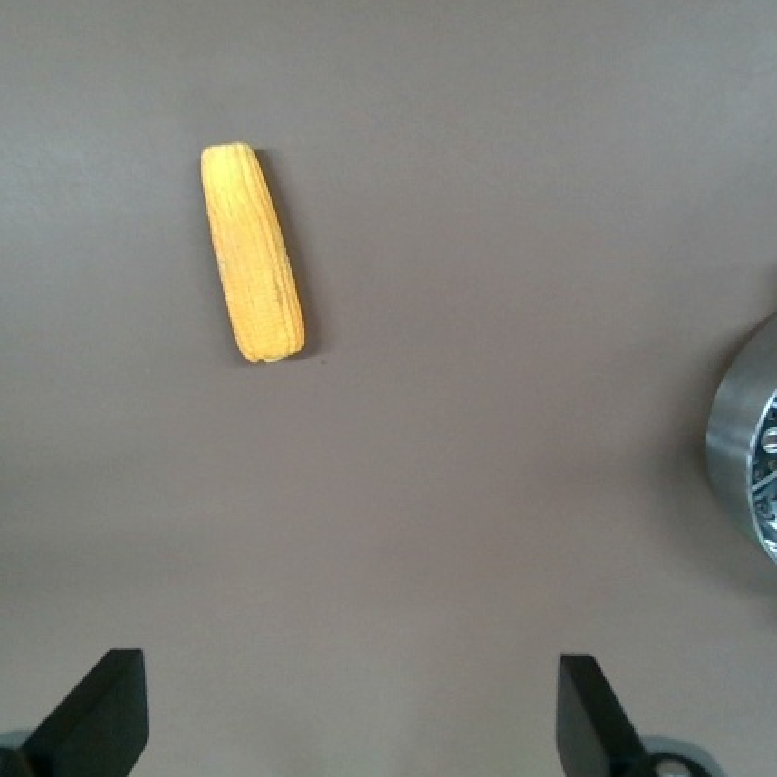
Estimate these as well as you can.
**the knobbly yellow corn @ column 258, row 278 how wide**
48 millimetres

**So how far away from us is the knobbly yellow corn @ column 258, row 278 in this picture?**
494 millimetres

**From end to end, how long is the knobbly yellow corn @ column 258, row 278?**
154 millimetres

